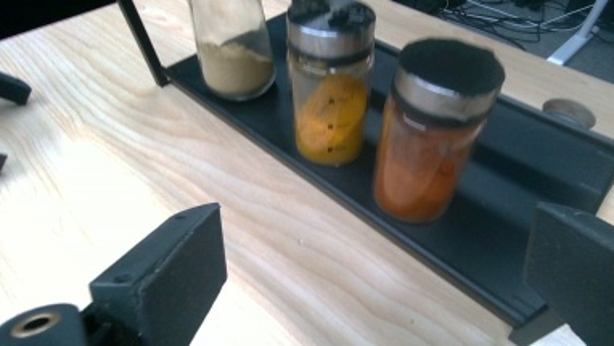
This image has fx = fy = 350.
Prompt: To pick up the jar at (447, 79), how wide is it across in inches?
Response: 1.9

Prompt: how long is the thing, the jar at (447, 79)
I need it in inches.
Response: 4.3

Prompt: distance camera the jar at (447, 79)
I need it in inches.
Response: 6.4

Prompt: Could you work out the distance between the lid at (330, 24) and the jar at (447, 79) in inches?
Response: 3.0

